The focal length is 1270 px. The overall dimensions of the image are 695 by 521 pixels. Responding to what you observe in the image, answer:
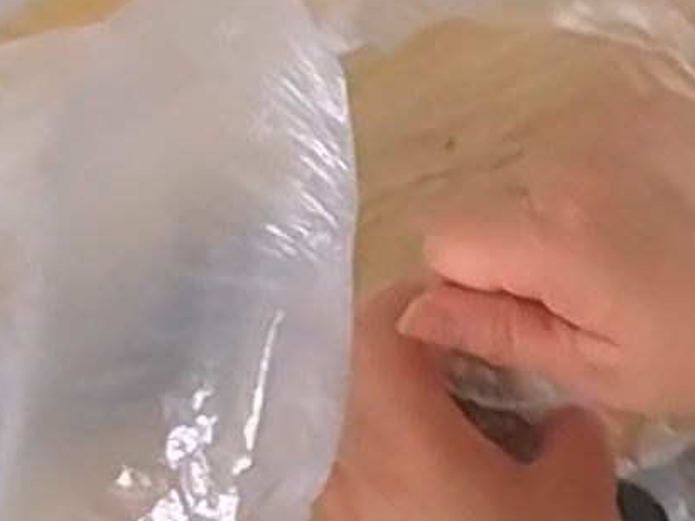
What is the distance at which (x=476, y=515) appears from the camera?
1.099 ft

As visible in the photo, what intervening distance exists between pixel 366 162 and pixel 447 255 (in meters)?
0.17

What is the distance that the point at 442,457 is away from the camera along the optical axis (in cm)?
34.3

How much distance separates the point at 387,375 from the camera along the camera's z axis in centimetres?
35.4

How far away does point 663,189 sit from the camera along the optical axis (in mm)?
321

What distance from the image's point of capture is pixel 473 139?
51.6 cm

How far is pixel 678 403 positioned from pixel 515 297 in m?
0.05

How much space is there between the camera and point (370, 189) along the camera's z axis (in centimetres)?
50.9

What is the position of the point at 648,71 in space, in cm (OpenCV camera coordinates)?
(12.3, -7.7, 51.7)

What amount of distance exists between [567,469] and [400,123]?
212mm

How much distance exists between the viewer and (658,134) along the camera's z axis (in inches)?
13.39

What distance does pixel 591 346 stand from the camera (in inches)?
13.02

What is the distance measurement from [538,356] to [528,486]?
0.04 metres

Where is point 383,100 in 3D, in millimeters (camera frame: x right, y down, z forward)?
(15, -67, 532)

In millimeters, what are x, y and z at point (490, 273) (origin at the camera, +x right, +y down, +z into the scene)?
(38, 4, 339)

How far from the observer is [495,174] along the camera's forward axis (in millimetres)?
495
